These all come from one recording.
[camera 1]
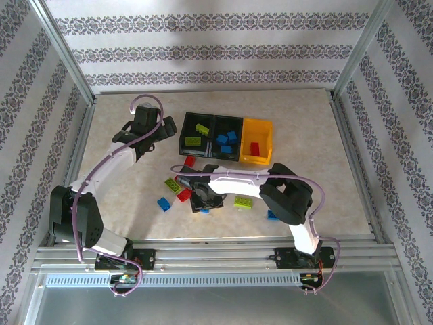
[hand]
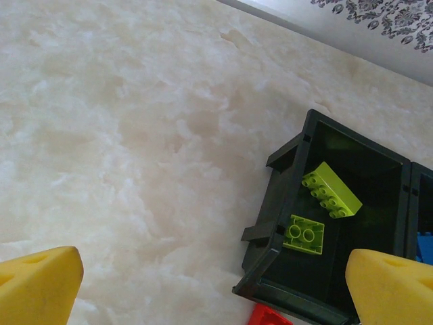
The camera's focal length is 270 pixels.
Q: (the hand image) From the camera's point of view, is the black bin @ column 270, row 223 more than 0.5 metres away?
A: No
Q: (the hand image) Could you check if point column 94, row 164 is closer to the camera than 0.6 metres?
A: Yes
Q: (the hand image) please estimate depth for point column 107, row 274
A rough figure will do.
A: 0.24 metres
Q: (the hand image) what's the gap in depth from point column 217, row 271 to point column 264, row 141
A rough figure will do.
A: 0.06 metres
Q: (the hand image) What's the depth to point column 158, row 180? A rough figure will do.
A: 0.28 metres
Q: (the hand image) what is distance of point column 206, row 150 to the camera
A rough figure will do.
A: 0.30 metres
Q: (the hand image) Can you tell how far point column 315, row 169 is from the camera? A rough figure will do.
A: 0.29 metres
